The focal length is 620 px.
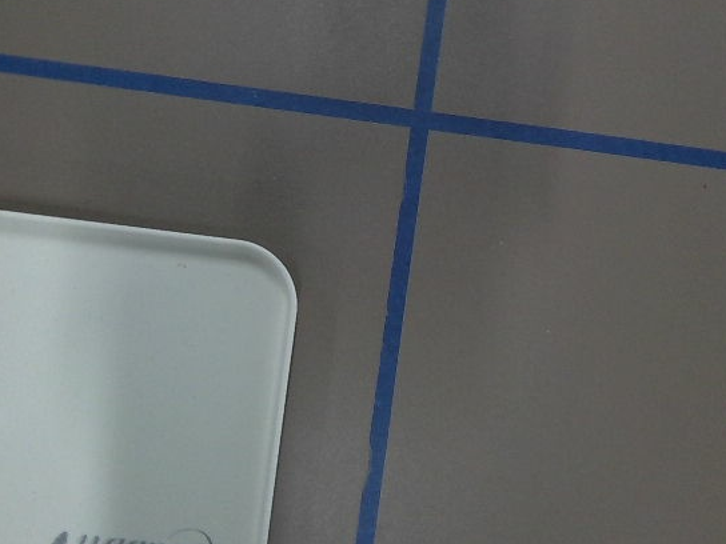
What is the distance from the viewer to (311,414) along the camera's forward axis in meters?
0.344

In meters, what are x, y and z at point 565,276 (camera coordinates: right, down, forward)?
(0.114, 0.003, 0.347)

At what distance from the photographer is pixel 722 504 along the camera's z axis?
0.352 m

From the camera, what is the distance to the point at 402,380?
0.346 meters

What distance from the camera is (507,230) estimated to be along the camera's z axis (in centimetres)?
34.5

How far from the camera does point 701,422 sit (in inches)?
13.81

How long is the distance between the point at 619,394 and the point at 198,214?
257mm

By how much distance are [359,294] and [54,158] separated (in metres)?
0.185

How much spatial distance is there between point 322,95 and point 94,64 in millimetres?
127

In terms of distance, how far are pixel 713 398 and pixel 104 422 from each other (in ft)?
1.116

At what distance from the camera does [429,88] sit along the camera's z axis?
0.342m

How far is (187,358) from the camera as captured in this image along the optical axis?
1.114 ft

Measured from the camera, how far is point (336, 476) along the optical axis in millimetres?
345

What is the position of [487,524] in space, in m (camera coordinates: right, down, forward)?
(0.070, 0.141, 0.349)

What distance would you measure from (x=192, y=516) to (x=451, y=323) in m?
0.178

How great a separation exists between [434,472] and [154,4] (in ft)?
0.997

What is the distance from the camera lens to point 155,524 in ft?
1.118

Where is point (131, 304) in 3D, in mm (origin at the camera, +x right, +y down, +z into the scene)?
(-127, 18, 338)
